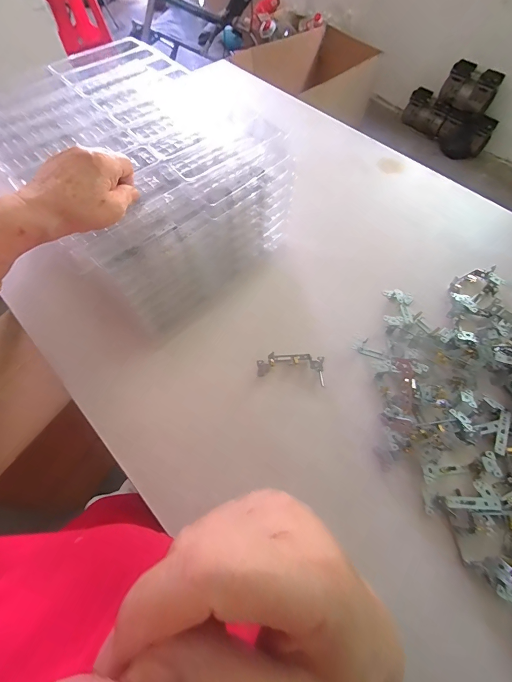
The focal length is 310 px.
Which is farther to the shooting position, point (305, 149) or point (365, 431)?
point (305, 149)

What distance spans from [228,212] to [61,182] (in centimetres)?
21.5

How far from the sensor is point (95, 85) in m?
0.56

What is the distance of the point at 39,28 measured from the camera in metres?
1.44

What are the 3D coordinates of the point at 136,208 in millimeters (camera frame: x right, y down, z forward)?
(-151, -168, 398)

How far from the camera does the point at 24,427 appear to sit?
0.77 metres

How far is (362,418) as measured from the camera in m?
0.47

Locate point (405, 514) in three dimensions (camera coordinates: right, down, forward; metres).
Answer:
(0.196, 0.227, 0.406)

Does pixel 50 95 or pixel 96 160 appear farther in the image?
pixel 50 95

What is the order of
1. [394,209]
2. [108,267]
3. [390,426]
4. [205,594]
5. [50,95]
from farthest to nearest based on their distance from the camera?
1. [394,209]
2. [50,95]
3. [390,426]
4. [108,267]
5. [205,594]

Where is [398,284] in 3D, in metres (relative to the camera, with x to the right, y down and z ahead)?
(0.271, -0.108, 0.596)

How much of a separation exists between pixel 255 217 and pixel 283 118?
415 mm

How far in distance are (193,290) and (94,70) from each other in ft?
1.43

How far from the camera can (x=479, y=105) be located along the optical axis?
1913 millimetres

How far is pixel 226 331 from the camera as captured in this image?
577mm

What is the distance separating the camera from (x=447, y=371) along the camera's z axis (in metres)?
0.50

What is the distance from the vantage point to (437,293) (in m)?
0.58

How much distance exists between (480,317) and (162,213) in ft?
1.80

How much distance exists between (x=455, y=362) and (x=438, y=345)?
0.123 ft

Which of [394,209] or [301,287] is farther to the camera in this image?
[394,209]

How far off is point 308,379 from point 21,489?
0.67 metres

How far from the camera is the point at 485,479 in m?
0.42

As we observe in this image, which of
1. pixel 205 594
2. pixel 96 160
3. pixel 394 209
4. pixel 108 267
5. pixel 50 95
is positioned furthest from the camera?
pixel 394 209
